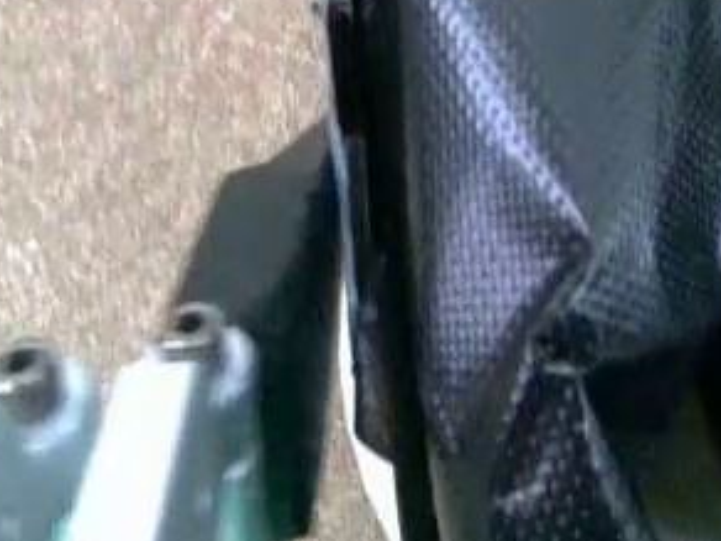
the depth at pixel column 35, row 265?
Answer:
About 322 mm.
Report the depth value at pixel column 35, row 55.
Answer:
About 328 mm.
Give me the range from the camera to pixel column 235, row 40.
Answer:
About 341 mm.
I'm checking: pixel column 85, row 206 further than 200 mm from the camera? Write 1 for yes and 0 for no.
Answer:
1
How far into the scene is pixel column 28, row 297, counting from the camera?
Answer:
About 320 mm.
